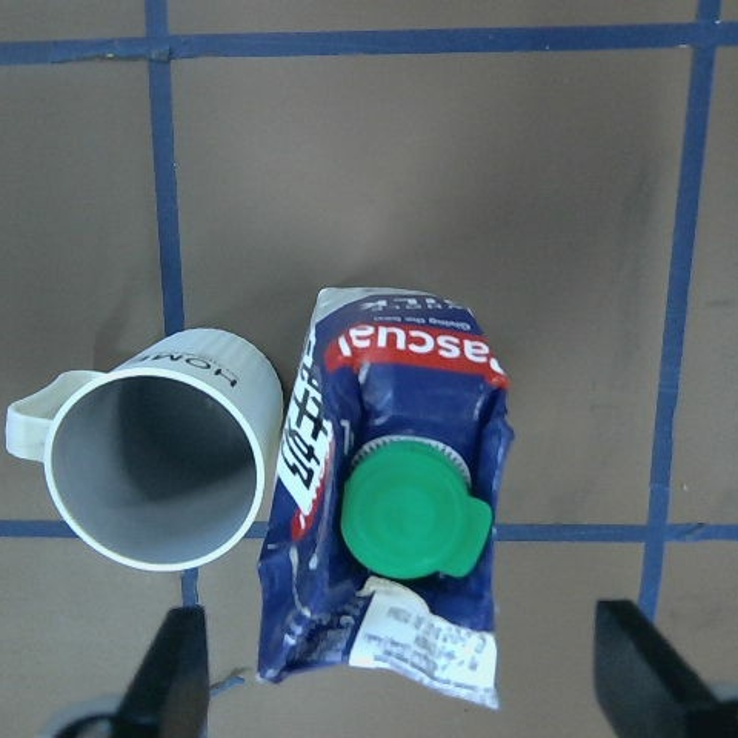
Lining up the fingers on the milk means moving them 0.2 centimeters left and 2.6 centimeters up.
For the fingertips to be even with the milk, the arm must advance 0.8 centimeters.
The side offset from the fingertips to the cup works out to 10.4 centimeters left.
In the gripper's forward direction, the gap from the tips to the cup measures 18.7 centimeters.
